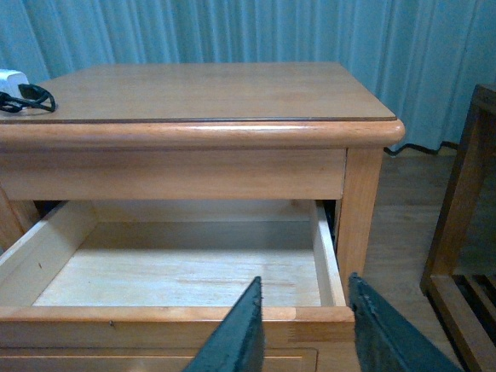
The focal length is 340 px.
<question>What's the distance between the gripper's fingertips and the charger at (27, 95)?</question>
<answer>38.4cm.</answer>
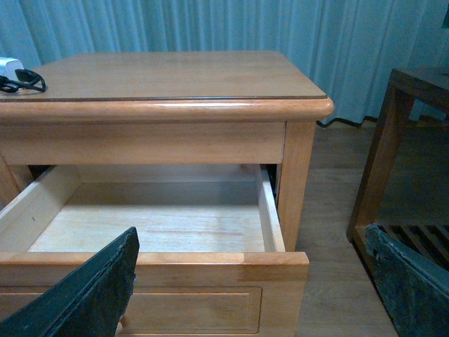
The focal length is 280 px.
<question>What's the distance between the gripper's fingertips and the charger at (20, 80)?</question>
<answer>38.4cm.</answer>
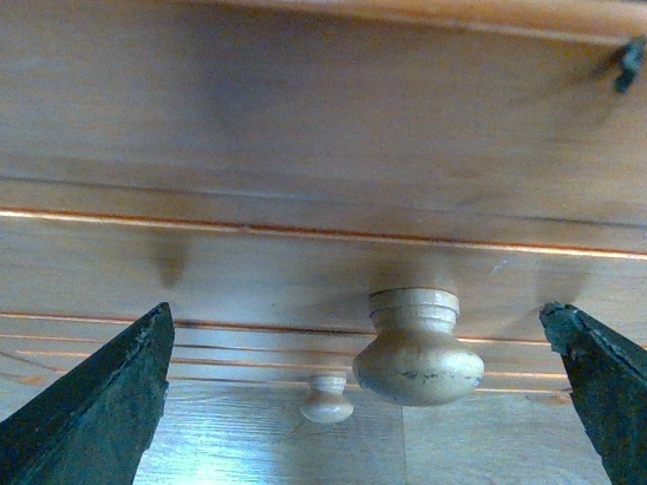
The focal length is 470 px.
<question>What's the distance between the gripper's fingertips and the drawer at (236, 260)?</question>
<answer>3.3cm.</answer>
